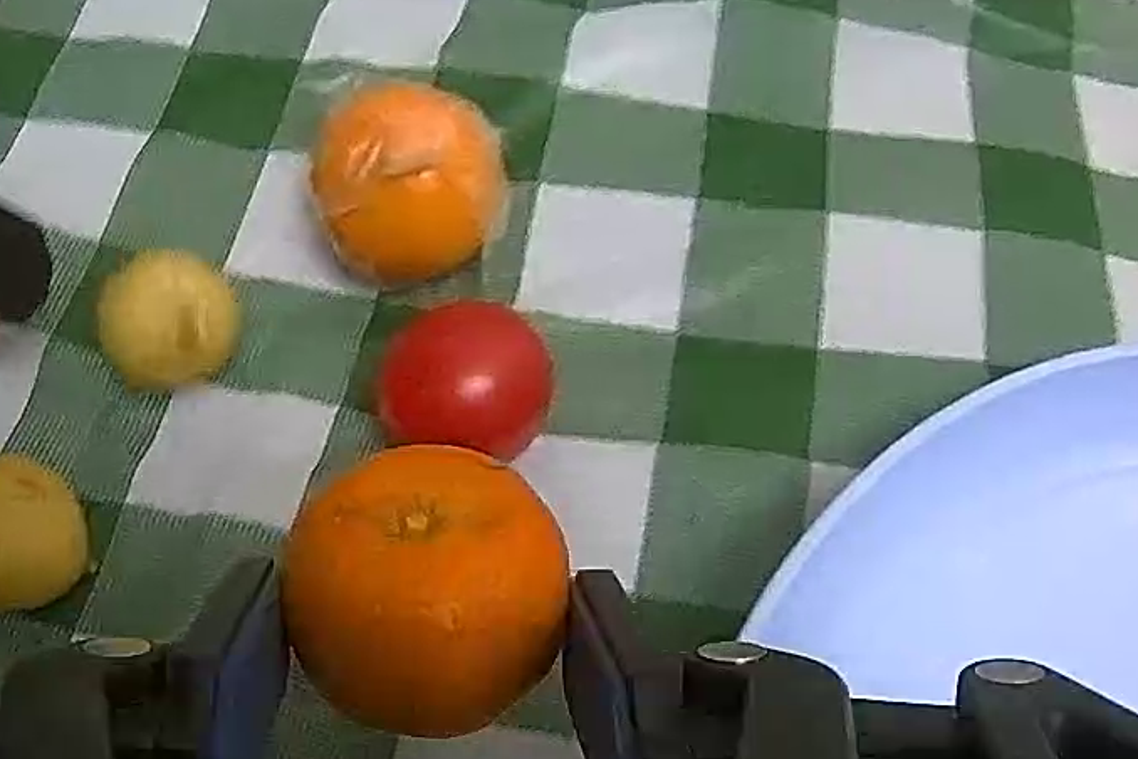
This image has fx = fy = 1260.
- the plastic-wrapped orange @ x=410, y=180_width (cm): 3.8
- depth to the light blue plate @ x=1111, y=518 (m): 0.195
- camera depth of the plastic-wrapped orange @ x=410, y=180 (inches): 9.2
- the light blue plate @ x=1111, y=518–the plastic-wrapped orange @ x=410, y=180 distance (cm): 14.3
